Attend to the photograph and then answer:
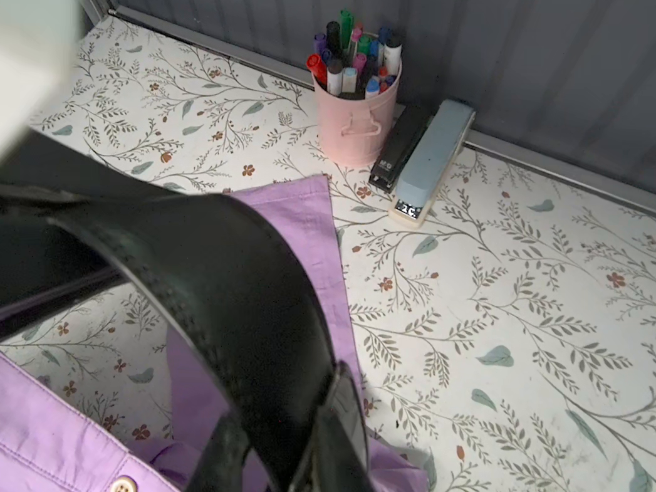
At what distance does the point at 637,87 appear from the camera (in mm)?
417

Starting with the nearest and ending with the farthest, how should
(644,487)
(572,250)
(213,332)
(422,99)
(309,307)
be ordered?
(213,332), (309,307), (644,487), (572,250), (422,99)

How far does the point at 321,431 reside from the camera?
0.091m

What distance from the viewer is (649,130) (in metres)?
0.448

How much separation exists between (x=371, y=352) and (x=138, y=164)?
366mm

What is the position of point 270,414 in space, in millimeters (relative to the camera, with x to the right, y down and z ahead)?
(-13, 32, 91)

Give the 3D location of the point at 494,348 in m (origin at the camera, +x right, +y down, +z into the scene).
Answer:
(0.155, 0.088, 0.436)

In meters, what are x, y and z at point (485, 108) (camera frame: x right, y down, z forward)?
(0.186, -0.157, 0.517)

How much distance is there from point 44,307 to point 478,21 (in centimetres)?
45.3

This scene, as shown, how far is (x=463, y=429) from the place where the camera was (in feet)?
1.349

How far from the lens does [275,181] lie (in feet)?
1.678

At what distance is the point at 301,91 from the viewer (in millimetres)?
563

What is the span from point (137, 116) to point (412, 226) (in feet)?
1.320

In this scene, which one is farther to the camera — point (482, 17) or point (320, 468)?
point (482, 17)

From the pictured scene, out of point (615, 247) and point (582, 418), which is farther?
point (615, 247)

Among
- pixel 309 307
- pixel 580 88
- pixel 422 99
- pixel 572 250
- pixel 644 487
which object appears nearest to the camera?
pixel 309 307

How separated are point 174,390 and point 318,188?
0.842 ft

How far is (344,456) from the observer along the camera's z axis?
0.083 metres

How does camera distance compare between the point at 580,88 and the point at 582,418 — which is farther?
the point at 580,88

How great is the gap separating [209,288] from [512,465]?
39.4 cm

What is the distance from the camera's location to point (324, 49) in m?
0.412

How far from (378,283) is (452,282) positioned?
0.075 meters

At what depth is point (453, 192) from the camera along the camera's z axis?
0.499 meters
